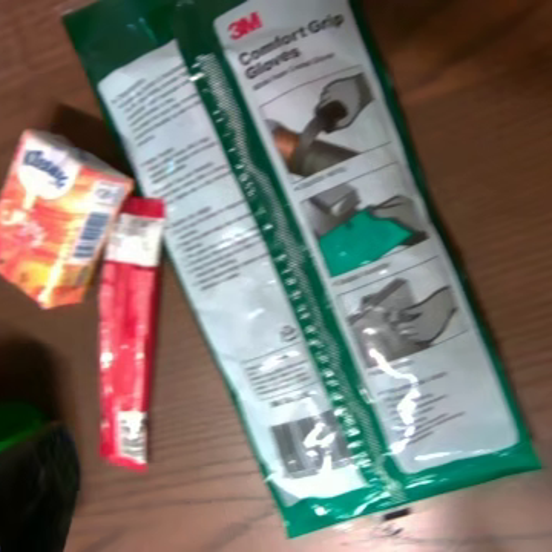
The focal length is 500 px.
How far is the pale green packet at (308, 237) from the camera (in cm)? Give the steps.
True size ≈ 12.8 cm
Edges: (186, 292), (423, 187)
Size in the image = √((423 − 186)² + (292 − 187)²) = 259 px
Distance from the camera = focal length × true size / size in the image = 500 × 12.8 / 259 = 24.7 cm
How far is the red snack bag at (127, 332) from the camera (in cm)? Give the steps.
True size ≈ 2.9 cm
Edges: (99, 330), (154, 334)
Size in the image = √((154 − 99)² + (334 − 330)²) = 55 px
Distance from the camera = focal length × true size / size in the image = 500 × 2.9 / 55 = 26.4 cm
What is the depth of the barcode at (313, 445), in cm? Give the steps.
True size ≈ 3.5 cm
Edges: (281, 454), (343, 437)
Size in the image = √((343 − 281)² + (454 − 437)²) = 64 px
Distance from the camera = focal length × true size / size in the image = 500 × 3.5 / 64 = 27.3 cm
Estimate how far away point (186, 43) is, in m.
0.23
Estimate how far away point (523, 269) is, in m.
0.24
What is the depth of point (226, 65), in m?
0.23
